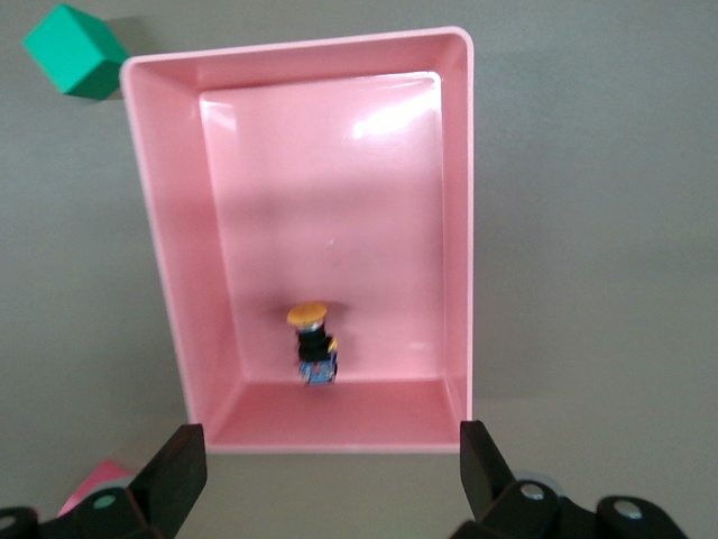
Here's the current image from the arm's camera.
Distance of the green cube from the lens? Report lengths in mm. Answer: 344 mm
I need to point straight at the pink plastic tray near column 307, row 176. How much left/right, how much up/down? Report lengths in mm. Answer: left: 37 mm, then up: 119 mm
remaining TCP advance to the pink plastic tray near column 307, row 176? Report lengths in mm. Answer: 259 mm
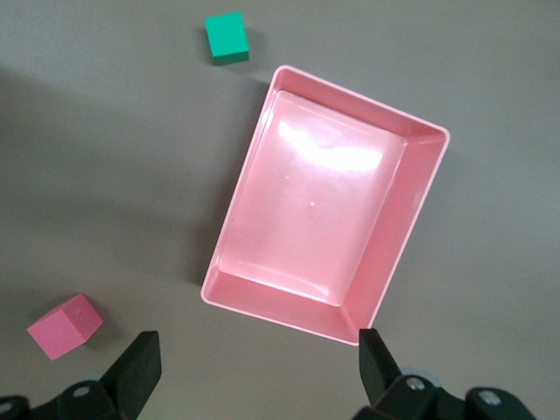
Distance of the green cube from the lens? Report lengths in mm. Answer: 438 mm
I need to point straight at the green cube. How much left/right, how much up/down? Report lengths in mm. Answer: left: 61 mm, then up: 264 mm
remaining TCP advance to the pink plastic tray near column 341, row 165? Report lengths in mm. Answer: 378 mm
